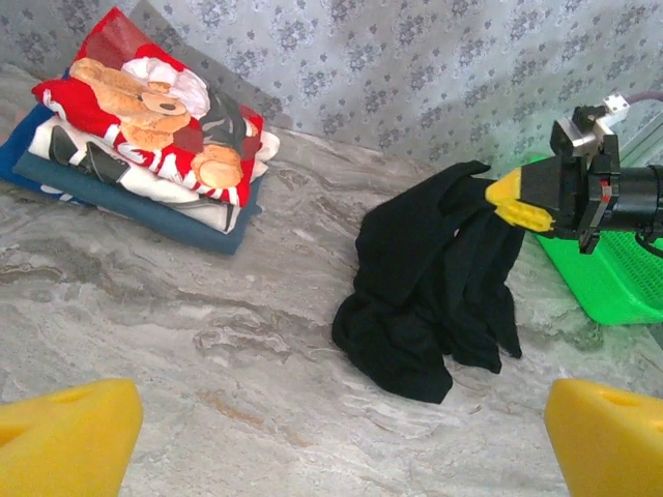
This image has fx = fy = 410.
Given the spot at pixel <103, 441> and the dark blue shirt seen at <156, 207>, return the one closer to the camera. spot at pixel <103, 441>
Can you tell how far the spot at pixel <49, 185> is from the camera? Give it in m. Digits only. 0.432
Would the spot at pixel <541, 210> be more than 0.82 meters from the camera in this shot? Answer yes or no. no
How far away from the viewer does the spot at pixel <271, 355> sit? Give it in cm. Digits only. 45.0
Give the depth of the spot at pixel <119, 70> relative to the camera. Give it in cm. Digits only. 46.7
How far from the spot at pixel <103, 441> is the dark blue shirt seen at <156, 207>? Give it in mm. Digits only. 413
